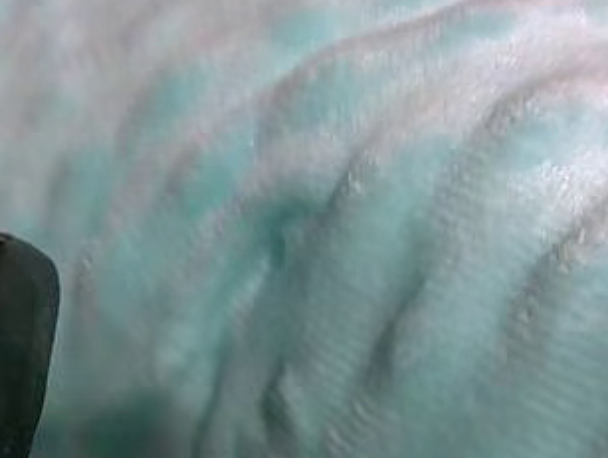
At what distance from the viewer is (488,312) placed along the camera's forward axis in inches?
3.22

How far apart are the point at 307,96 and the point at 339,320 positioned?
3.5 cm

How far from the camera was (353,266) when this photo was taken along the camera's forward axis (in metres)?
0.09

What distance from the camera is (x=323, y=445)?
0.292 ft

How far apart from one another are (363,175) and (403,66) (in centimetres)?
2.3

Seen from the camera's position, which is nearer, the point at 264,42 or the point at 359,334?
the point at 359,334

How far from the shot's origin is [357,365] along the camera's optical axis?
8.6cm

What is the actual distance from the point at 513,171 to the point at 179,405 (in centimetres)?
6.0

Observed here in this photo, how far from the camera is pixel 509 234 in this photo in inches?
3.32

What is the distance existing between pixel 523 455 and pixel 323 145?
44 millimetres

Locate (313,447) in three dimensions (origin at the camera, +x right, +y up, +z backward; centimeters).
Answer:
(0.1, -2.5, -9.1)

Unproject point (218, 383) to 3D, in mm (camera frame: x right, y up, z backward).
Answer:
(-12, -22, -111)

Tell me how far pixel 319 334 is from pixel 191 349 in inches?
1.13

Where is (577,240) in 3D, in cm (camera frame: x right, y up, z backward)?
(2.7, -0.1, -8.1)

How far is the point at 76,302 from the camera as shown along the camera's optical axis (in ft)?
0.39

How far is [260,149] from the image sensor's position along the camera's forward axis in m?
0.11

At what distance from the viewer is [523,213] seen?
85 millimetres

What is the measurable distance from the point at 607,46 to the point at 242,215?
5.6 cm

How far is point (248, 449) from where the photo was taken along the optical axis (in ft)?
0.34
